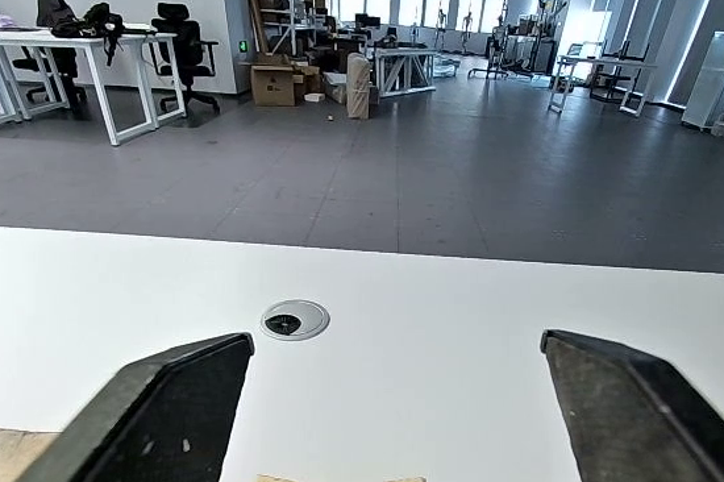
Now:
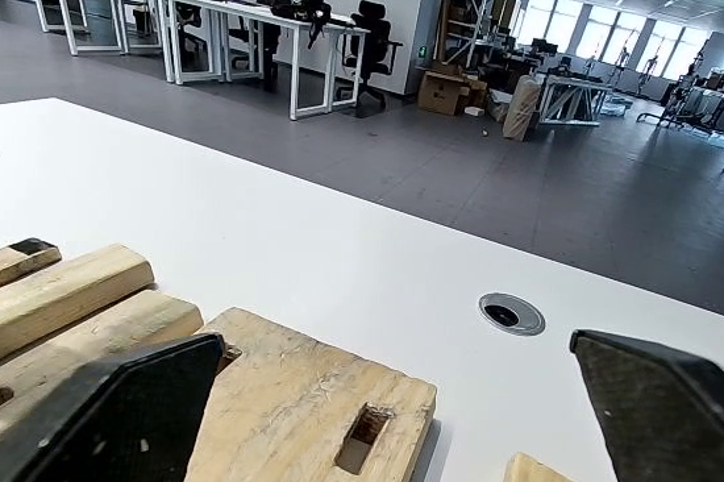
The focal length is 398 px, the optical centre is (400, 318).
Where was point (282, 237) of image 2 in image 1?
[29, 306]
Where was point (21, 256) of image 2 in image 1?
out of view
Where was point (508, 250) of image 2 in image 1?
[302, 249]
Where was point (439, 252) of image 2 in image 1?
[223, 271]
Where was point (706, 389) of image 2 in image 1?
on the gripper
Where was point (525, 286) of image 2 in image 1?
[314, 282]
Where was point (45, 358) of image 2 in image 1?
out of view
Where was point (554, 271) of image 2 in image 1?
[346, 259]
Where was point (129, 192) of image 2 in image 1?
out of view
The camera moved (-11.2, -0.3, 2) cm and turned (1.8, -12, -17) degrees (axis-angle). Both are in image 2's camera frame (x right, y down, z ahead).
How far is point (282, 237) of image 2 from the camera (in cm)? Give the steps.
In image 1: (29, 306)
Lens distortion: small
Without the rotation = (29, 306) rotated by (-1.8, 12, 17) degrees = (175, 238)
Shift in x = 175 - 282 = -107 px
Pixels from centre = 175 - 400 = -225 px
Depth = (focal length * move right - pixels from centre * move ahead) / shift = (398 * (-11.2) - (-225) * 2) / (-107) = (-4457.6 - (-450)) / (-107) = -4007.6 / (-107) = 37.5 cm
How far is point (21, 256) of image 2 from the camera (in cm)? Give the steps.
In image 1: out of view, so can't triangulate
Estimated depth ~ 26.7 cm
